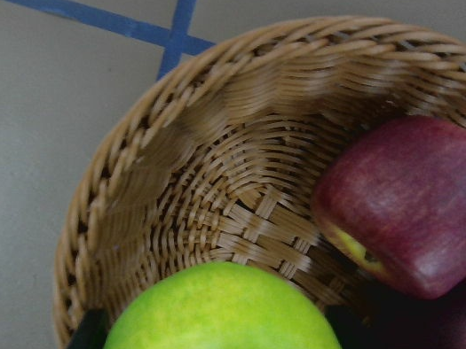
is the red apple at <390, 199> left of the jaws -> no
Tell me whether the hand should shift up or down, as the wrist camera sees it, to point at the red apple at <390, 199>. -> Shift up.
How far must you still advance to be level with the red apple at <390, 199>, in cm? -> 1.6 cm in the pointing direction.
